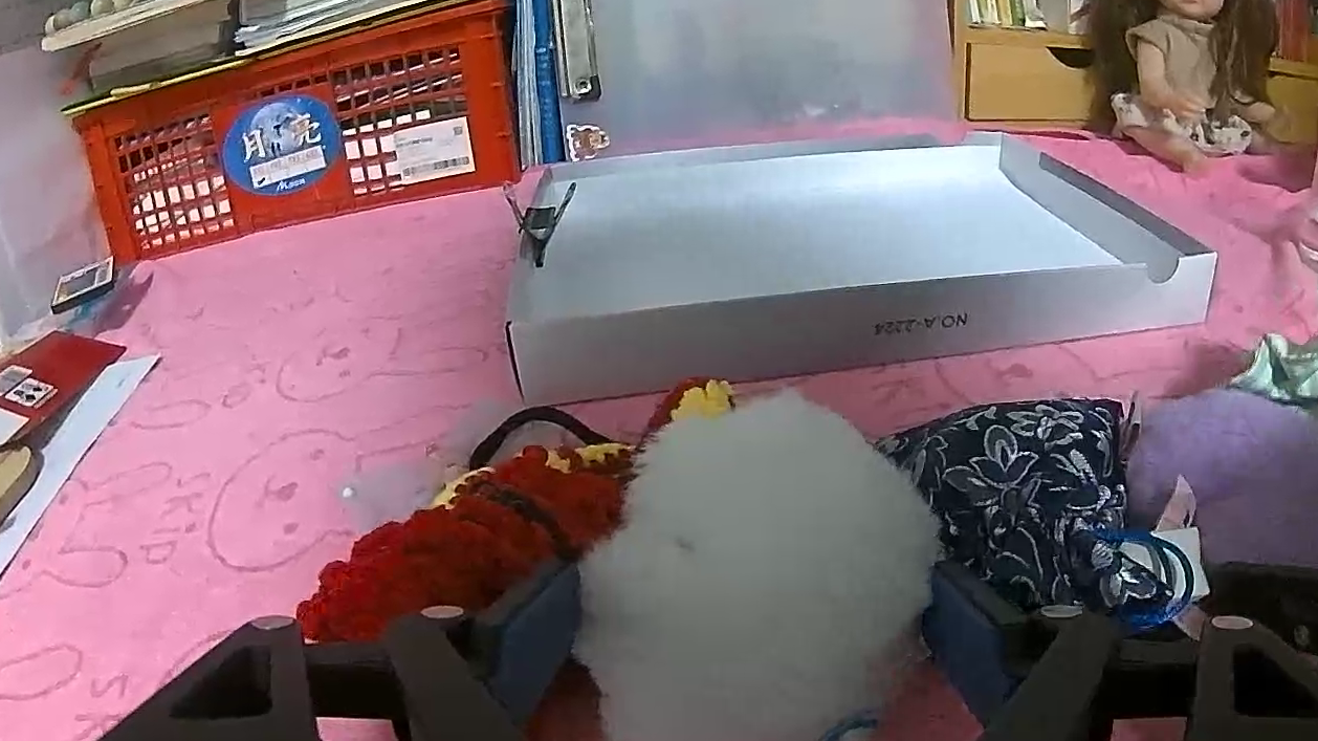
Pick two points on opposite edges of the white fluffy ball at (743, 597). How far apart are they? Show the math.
Real span: about 5.7 cm
Edges: (619, 529), (893, 679)
Apparent span = sqrt((893 - 619)^2 + (679 - 529)^2) = 312 px
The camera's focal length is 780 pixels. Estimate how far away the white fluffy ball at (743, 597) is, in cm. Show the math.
Distance = focal length * real span / apparent span = 780 * 5.7 / 312 = 14.2 cm
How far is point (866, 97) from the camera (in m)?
0.611
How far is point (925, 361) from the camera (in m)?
0.301
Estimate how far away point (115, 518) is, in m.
0.225
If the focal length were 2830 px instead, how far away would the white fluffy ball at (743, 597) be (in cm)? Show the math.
Distance = focal length * real span / apparent span = 2830 * 5.7 / 312 = 51.7 cm
